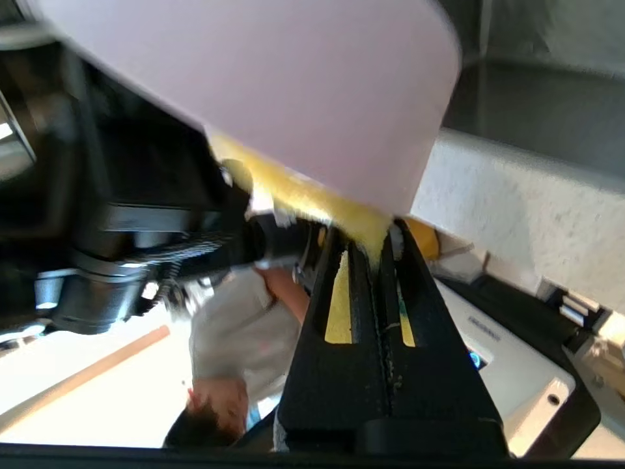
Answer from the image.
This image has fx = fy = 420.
1. Pixel column 78, row 178 vs pixel column 459, row 198: is the first one farther from the camera?
nope
2. Checking: how far is pixel column 251, row 318 from my camera right now?
The image puts pixel column 251, row 318 at a depth of 128.4 centimeters.
3. How far from the camera would you say pixel column 506, row 144 is?
Pixel column 506, row 144 appears at a camera distance of 34.6 centimeters.
